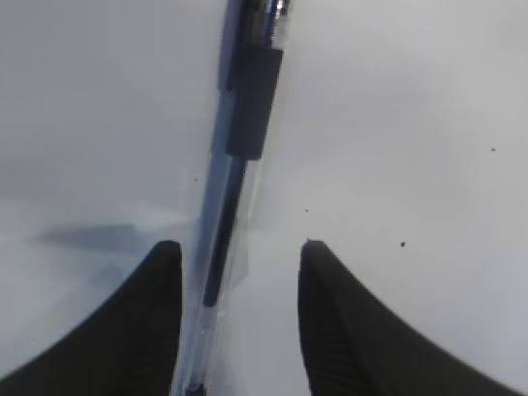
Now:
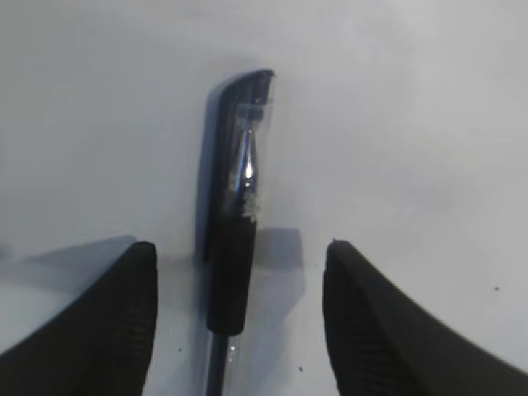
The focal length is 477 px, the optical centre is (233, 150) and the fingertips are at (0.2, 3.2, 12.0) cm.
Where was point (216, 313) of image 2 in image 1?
[237, 137]
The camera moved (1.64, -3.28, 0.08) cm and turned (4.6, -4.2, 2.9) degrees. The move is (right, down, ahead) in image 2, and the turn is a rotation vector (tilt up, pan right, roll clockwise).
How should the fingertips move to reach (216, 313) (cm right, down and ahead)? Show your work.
Same point in image 1: (237, 137)
Lens distortion: small
Corrected for the turn = (237, 137) rotated by (-4.6, 4.2, -2.9) degrees = (272, 174)
Disparity in y = 174 - 313 = -139 px
Pixels from centre = 174 - 150 = 24 px
Depth = (focal length × move down - pixels from centre × move ahead) / disparity = (477 × (-3.28) - 24 × 0.08) / (-139) = (-1564.56 - 1.92) / (-139) = -1566.48 / (-139) = 11.3 cm
Right of the camera = (x - centre x) × depth / focal length = (216 - 233) × 11.3 / 477 = -0.4 cm
Down from the camera = (y - centre y) × depth / focal length = (313 - 150) × 11.3 / 477 = 3.9 cm
From the fingertips = (right, down, depth) - fingertips = (-0.4, 3.9, 11.3) - (0.2, 3.2, 12.0) = (-0.6, 0.7, -0.7) cm
Is that point where the fingertips would close? yes
